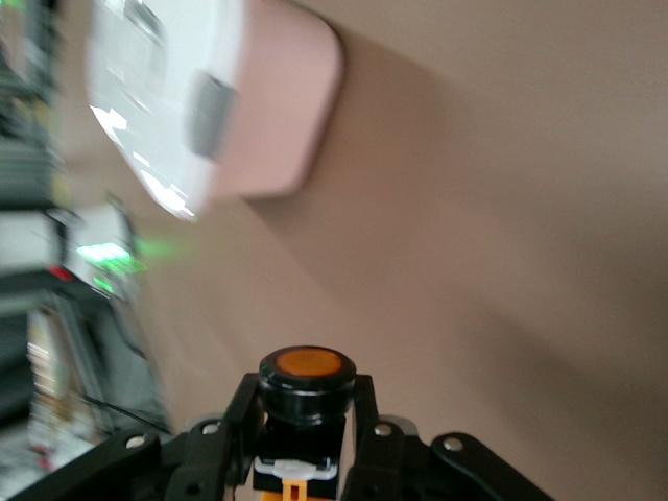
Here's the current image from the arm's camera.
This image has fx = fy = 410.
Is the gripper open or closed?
It looks closed
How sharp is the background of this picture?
Quite blurry
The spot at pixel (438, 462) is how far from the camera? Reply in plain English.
The camera's distance to the spot at pixel (438, 462) comes out to 4.2 in.
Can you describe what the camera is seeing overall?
A black gripper reaches in from the bottom of the view, with a round black piece topped by an orange disc at its middle. Above it, a pink container with a shiny, clear or whitish lid sits on a plain tan surface. Along the left side is a blurry, cluttered background with a bright green light.
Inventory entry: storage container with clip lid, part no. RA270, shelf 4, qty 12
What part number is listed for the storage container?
RA270
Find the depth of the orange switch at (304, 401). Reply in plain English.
The orange switch at (304, 401) lies at roughly 5.2 in from the camera.
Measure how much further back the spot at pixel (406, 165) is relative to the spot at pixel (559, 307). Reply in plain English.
Subtracting the depth of the spot at pixel (559, 307) from that of the spot at pixel (406, 165) gives 3.2 in.
